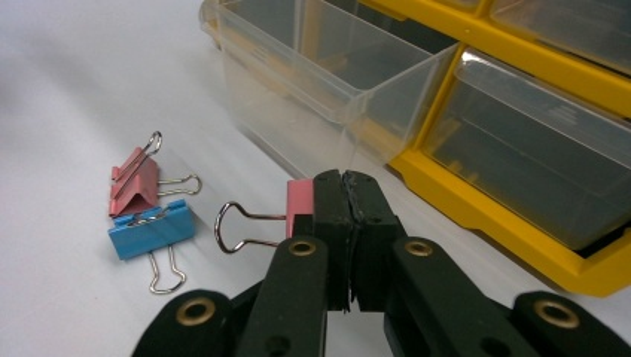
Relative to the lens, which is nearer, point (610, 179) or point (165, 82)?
point (610, 179)

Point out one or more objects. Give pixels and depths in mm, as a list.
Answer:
- open drawer (328,82): 140 mm
- pink clip (299,201): 102 mm

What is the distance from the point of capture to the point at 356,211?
0.280 ft

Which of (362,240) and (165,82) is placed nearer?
(362,240)

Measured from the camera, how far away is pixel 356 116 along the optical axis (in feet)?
0.46

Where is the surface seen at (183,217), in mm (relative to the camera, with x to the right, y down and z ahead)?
(-75, 23, 184)

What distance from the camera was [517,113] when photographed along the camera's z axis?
0.17 metres

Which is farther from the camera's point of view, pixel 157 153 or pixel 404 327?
pixel 157 153

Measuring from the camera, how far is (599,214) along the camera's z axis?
170mm

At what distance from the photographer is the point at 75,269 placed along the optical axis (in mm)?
175

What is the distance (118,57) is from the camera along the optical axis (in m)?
0.32

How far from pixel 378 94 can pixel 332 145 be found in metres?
0.04

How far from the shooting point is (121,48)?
33.4 centimetres

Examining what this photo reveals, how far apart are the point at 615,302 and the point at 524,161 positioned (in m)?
0.11

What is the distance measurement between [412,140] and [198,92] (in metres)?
0.20

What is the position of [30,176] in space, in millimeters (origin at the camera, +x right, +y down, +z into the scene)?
(-190, -1, 214)

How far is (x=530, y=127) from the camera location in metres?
0.17

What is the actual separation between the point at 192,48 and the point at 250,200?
0.22 m
